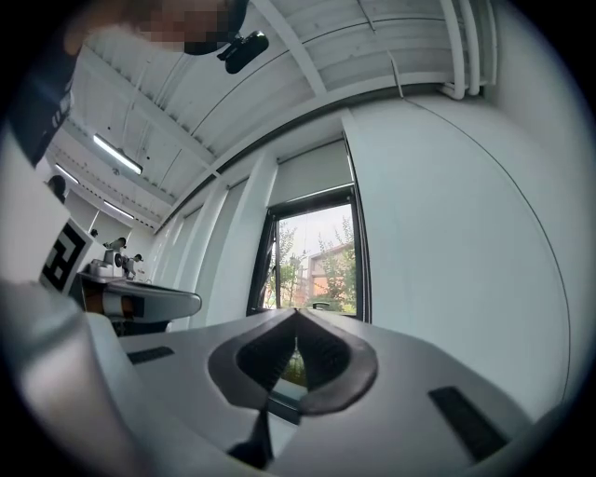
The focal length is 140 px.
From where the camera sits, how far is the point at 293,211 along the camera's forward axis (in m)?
1.102

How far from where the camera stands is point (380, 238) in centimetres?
42.4

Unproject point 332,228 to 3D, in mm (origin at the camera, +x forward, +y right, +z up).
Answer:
(965, 231, 78)

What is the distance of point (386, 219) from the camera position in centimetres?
44.1

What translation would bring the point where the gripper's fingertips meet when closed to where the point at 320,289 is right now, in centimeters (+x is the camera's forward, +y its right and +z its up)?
(78.9, 14.5, -27.4)

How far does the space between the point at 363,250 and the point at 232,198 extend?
1663 mm

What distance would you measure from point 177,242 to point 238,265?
8.361 feet

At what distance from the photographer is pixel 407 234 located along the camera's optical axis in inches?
15.31

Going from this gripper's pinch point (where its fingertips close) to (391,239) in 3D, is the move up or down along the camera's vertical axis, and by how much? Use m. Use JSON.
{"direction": "up", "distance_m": 0.053}

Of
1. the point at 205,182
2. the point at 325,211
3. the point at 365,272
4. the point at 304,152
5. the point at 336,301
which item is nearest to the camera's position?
the point at 365,272

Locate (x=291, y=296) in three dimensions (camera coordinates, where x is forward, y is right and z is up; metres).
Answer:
(0.987, -0.066, -0.418)

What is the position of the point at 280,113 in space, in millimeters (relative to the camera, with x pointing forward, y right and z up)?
(1172, -201, 1331)

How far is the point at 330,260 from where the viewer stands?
91.8 centimetres

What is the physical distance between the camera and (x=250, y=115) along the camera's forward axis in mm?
1213

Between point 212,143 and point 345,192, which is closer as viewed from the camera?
point 345,192

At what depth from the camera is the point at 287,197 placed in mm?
1096

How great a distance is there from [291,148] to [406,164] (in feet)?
3.815

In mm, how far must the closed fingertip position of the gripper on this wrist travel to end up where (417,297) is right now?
403

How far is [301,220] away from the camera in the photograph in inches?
43.84

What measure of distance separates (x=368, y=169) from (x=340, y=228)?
0.448 metres

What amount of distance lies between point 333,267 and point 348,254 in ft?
0.421

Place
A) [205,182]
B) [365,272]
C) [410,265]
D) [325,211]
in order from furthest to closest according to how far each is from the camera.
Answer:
[205,182] > [325,211] > [365,272] > [410,265]

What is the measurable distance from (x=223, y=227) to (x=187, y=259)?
53.0 cm

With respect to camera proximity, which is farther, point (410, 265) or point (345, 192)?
point (345, 192)

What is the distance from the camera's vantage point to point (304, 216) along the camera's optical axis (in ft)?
3.651

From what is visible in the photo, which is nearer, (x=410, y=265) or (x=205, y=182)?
(x=410, y=265)

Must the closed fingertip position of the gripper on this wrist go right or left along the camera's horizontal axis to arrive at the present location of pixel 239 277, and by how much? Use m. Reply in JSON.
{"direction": "left", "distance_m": 0.388}
